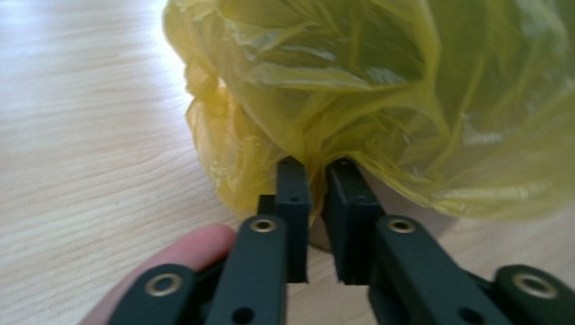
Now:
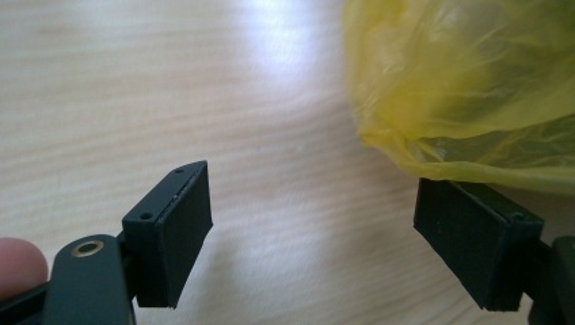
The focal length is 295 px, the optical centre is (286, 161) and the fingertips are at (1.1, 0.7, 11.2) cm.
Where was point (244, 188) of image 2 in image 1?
[102, 238]
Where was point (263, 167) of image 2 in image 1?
[120, 217]
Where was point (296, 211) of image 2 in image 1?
[145, 248]
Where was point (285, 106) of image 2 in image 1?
[144, 165]
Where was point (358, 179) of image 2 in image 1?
[200, 214]
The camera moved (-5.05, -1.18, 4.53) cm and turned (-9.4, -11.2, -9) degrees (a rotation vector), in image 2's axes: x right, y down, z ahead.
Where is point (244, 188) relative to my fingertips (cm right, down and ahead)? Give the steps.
Match in image 1: (102, 238)
Lens distortion: small
With the camera's turn undone = (102, 238) rotated by (9.4, 11.2, 9) degrees = (172, 161)
Disparity in x = 172 − 244 = -72 px
Pixels from centre = 172 − 286 = -114 px
Depth = (focal length × move right − pixels from centre × move ahead) ÷ disparity = (295 × (-5.05) − (-114) × 4.53) ÷ (-72) = (-1489.75 − (-516.42)) ÷ (-72) = -973.33 ÷ (-72) = 13.5 cm
Right of the camera = (x − centre x) × depth ÷ focal length = (244 − 286) × 13.5 ÷ 295 = -1.9 cm
Down from the camera = (y − centre y) × depth ÷ focal length = (188 − 161) × 13.5 ÷ 295 = 1.2 cm
Offset = (right, down, depth) − fingertips = (-1.9, 1.2, 13.5) − (1.1, 0.7, 11.2) = (-3.0, 0.5, 2.3) cm
If I closed now, would that point be between the fingertips? no
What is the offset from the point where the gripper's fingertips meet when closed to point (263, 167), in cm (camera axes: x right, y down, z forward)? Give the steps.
Match in image 1: (120, 217)
Lens distortion: small
With the camera's turn undone = (120, 217) rotated by (9.4, 11.2, 9) degrees = (188, 146)
Disparity in x = 188 − 263 = -75 px
Pixels from centre = 188 − 286 = -98 px
Depth = (focal length × move right − pixels from centre × move ahead) ÷ disparity = (295 × (-5.05) − (-98) × 4.53) ÷ (-75) = (-1489.75 − (-443.94)) ÷ (-75) = -1045.81 ÷ (-75) = 13.9 cm
Right of the camera = (x − centre x) × depth ÷ focal length = (263 − 286) × 13.9 ÷ 295 = -1.1 cm
Down from the camera = (y − centre y) × depth ÷ focal length = (167 − 161) × 13.9 ÷ 295 = 0.3 cm
Offset = (right, down, depth) − fingertips = (-1.1, 0.3, 13.9) − (1.1, 0.7, 11.2) = (-2.2, -0.4, 2.7) cm
If I closed now, would that point be between the fingertips? no
